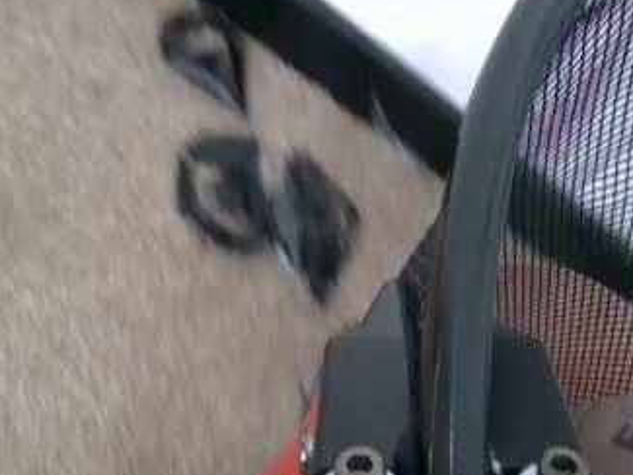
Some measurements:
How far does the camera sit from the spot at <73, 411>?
0.326 m.
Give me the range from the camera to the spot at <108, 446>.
0.326 m.
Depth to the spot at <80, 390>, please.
0.331 m.
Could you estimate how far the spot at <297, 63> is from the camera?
0.445 m.
